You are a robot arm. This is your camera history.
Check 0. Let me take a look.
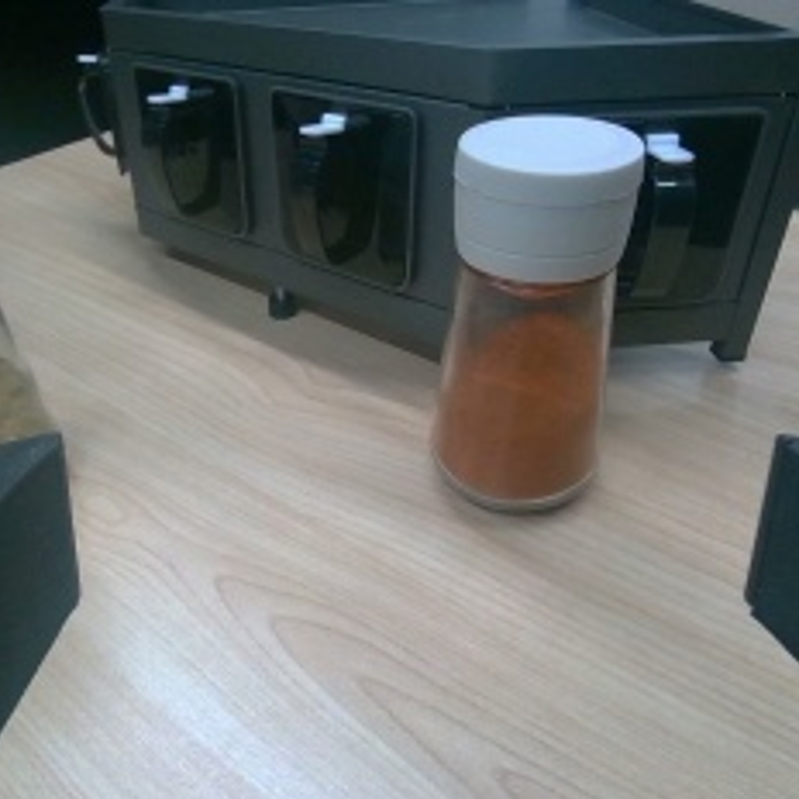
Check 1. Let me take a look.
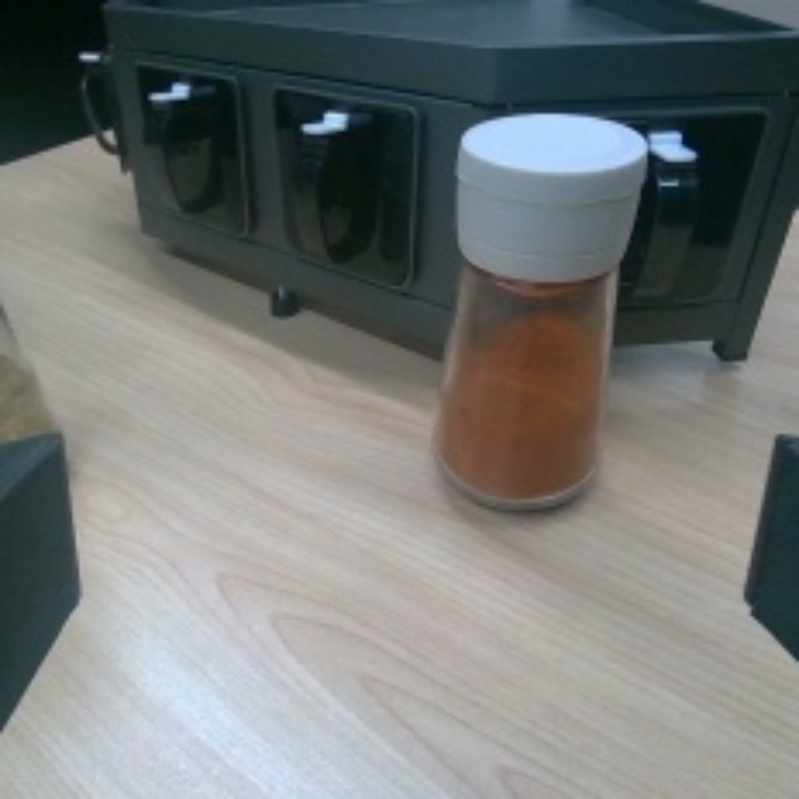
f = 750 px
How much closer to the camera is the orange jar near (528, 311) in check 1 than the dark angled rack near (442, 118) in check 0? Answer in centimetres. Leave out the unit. 5.7
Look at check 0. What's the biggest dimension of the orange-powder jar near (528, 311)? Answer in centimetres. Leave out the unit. 14.5
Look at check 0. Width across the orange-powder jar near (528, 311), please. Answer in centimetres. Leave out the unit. 5.6
